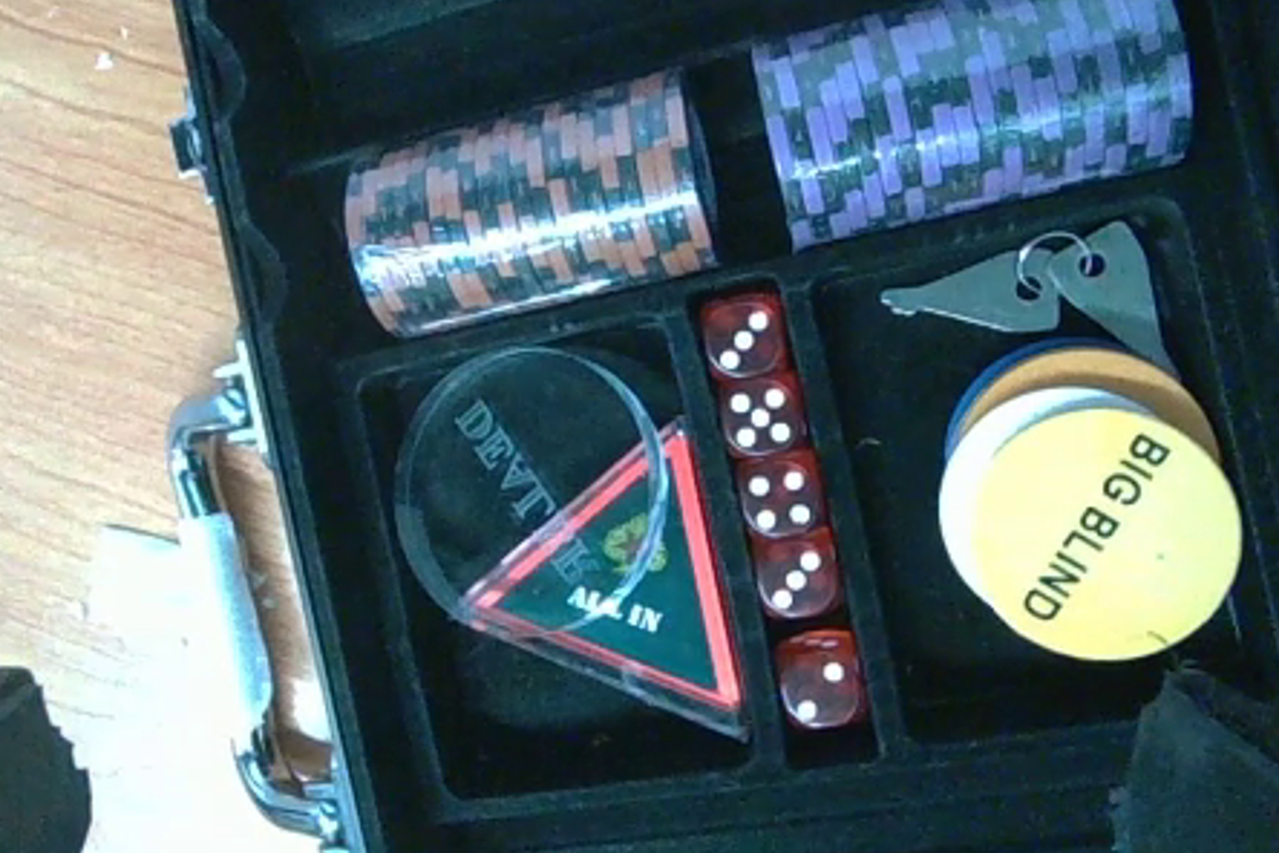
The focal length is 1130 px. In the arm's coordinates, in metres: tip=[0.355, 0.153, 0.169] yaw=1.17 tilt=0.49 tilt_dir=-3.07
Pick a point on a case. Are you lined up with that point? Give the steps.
Case: at (568, 851)
Going straight down, the gripper lands at: (756, 490)
Offset right in the image ≈ -0.043 m
Offset up in the image ≈ -0.088 m
Image right, in the arm's axes = (cos(yaw), sin(yaw)) = (cos(1.17), sin(1.17)) = (0.390, 0.921)
Image up, in the arm's axes = (-sin(yaw), cos(yaw)) = (-0.921, 0.390)
Move = offset right × image right + offset up × image up = -0.043 × (0.390, 0.921) + (-0.088) × (-0.921, 0.390) = (0.064, -0.074) m
Target = tip + move = (0.355, 0.153) + (0.064, -0.074) = (0.419, 0.079) m
Distance to move = √(0.064² + (-0.074)²) = 0.098 m
Lined up (within 0.02 m)? 0.098 ≥ 0.02, so no
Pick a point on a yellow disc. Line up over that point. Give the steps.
Yellow disc: at (1107, 517)
Going straight down, the gripper lands at: (756, 490)
Offset right in the image ≈ 0.065 m
Offset up in the image ≈ -0.002 m
Image right, in the arm's axes = (cos(yaw), sin(yaw)) = (cos(1.17), sin(1.17)) = (0.390, 0.921)
Image up, in the arm's axes = (-sin(yaw), cos(yaw)) = (-0.921, 0.390)
Move = offset right × image right + offset up × image up = 0.065 × (0.390, 0.921) + (-0.002) × (-0.921, 0.390) = (0.027, 0.059) m
Target = tip + move = (0.355, 0.153) + (0.027, 0.059) = (0.382, 0.212) m
Distance to move = √(0.027² + 0.059²) = 0.065 m
Already lined up (within 0.02 m)? 0.065 ≥ 0.02, so no
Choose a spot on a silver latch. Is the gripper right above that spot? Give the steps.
Silver latch: at (301, 805)
Going straight down, the gripper lands at: (756, 490)
Offset right in the image ≈ -0.103 m
Offset up in the image ≈ -0.078 m
Image right, in the arm's axes = (cos(yaw), sin(yaw)) = (cos(1.17), sin(1.17)) = (0.390, 0.921)
Image up, in the arm's axes = (-sin(yaw), cos(yaw)) = (-0.921, 0.390)
Move = offset right × image right + offset up × image up = -0.103 × (0.390, 0.921) + (-0.078) × (-0.921, 0.390) = (0.032, -0.125) m
Target = tip + move = (0.355, 0.153) + (0.032, -0.125) = (0.387, 0.028) m
Distance to move = √(0.032² + (-0.125)²) = 0.129 m
Lined up (within 0.02 m)? 0.129 ≥ 0.02, so no
